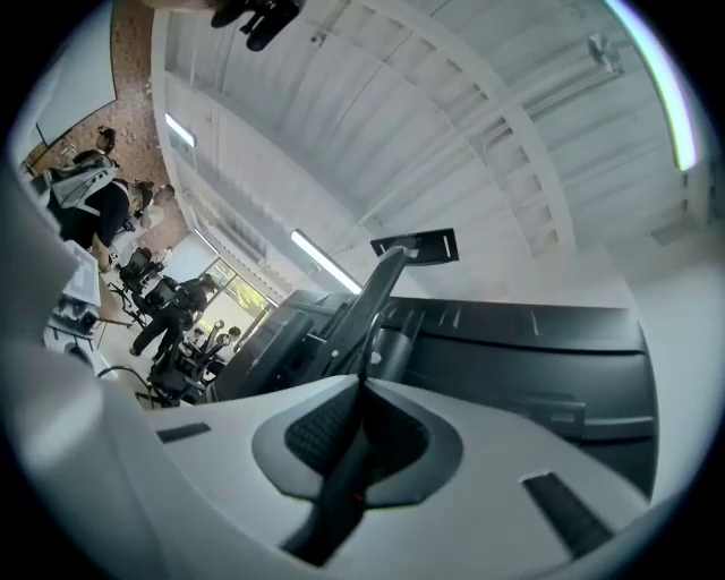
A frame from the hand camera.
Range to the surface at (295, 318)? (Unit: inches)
12.9 inches
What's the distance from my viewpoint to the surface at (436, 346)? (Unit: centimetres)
30.0 centimetres
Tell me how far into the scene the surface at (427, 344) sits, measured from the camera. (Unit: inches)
12.2 inches
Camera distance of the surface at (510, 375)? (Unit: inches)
7.8 inches
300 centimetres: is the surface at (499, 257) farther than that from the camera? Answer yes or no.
No
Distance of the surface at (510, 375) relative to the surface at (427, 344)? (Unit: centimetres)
15.3 centimetres
